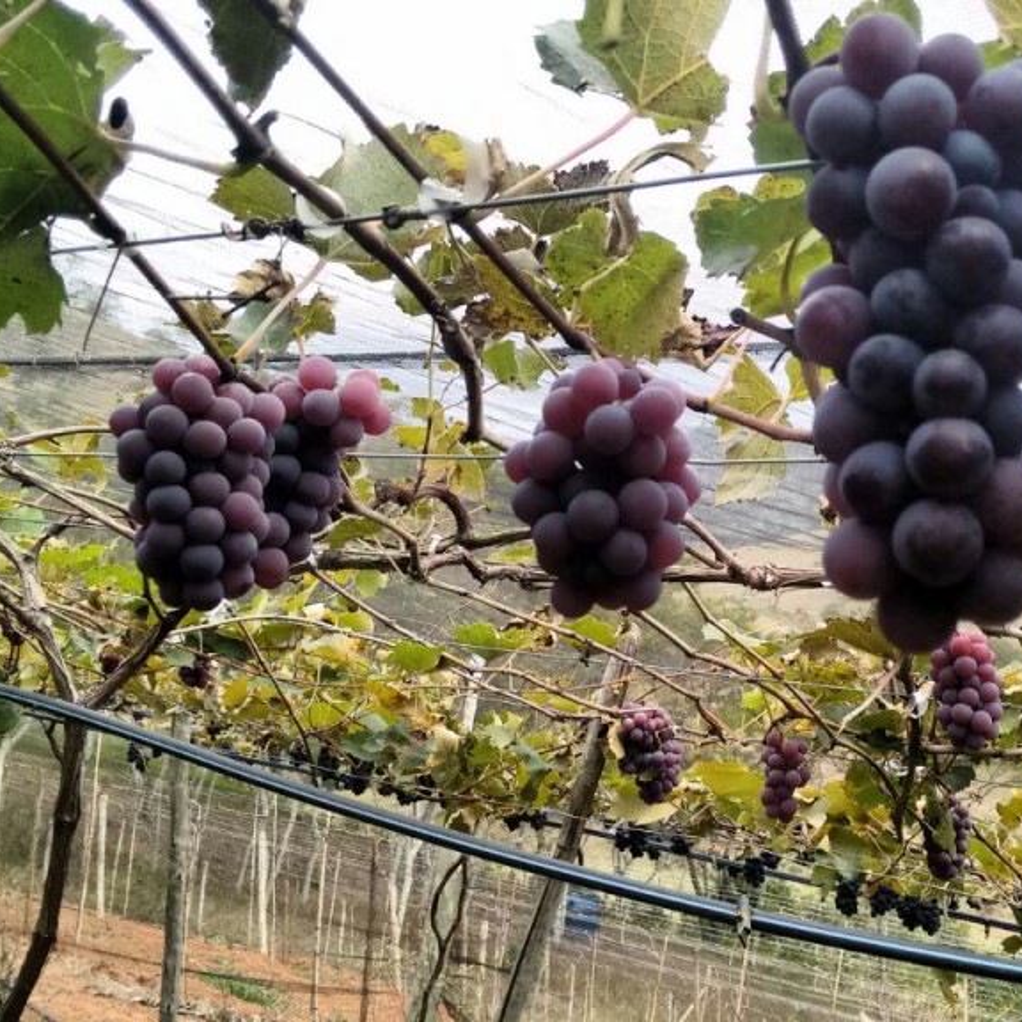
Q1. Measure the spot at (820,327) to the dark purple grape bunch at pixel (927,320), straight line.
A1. 3.3 centimeters

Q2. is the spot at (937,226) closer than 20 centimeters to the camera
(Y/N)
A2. N

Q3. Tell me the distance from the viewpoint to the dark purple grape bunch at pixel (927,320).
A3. 37.2 centimeters

